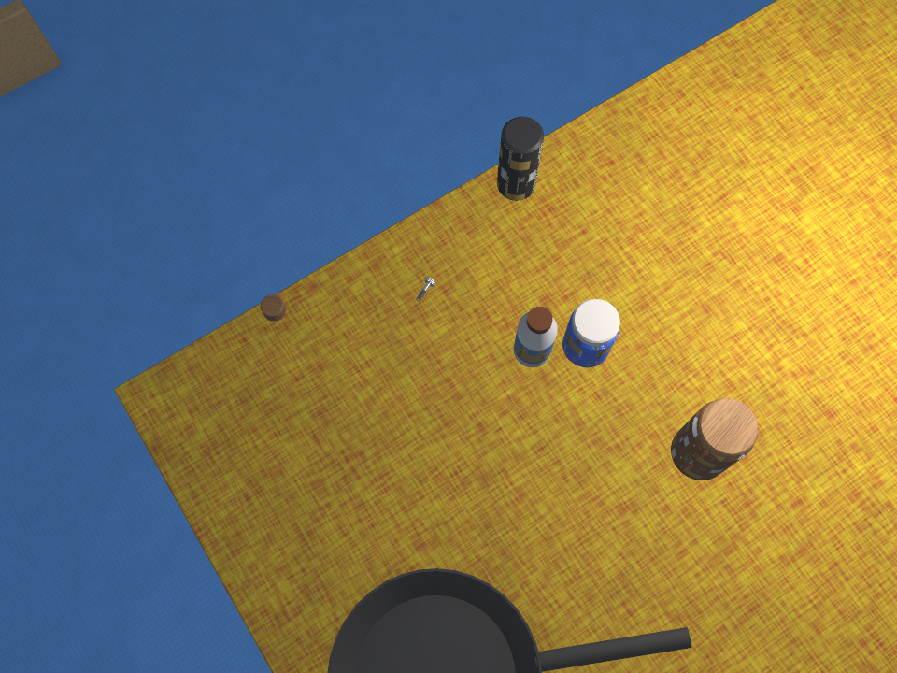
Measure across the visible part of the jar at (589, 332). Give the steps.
Real span ≈ 5.8 cm
Endpoints: (569, 322), (613, 344)
Span in the image = √((613 − 569)² + (344 − 322)²) = 49 px
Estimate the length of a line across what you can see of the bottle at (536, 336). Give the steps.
Real span ≈ 4.6 cm
Endpoints: (517, 333), (554, 340)
Span in the image = √((554 − 517)² + (340 − 333)²) = 38 px
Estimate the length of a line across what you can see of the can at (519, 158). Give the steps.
Real span ≈ 5.1 cm
Endpoints: (499, 156), (539, 160)
Span in the image = √((539 − 499)² + (160 − 156)²) = 40 px
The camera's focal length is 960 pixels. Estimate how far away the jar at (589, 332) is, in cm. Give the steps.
Depth = focal length × real span / span in the image = 960 × 5.8 / 49 = 113.6 cm
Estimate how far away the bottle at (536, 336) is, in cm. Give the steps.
Depth = focal length × real span / span in the image = 960 × 4.6 / 38 = 116.2 cm
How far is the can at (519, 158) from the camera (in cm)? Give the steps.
Depth = focal length × real span / span in the image = 960 × 5.1 / 40 = 122.4 cm
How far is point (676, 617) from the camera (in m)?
1.125
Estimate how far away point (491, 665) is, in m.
1.104
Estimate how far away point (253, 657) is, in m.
1.933
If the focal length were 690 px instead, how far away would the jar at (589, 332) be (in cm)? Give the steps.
Depth = focal length × real span / span in the image = 690 × 5.8 / 49 = 81.7 cm
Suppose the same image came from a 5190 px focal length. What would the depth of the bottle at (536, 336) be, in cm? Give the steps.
Depth = focal length × real span / span in the image = 5190 × 4.6 / 38 = 628.3 cm
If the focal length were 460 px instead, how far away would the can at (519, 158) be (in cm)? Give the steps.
Depth = focal length × real span / span in the image = 460 × 5.1 / 40 = 58.6 cm
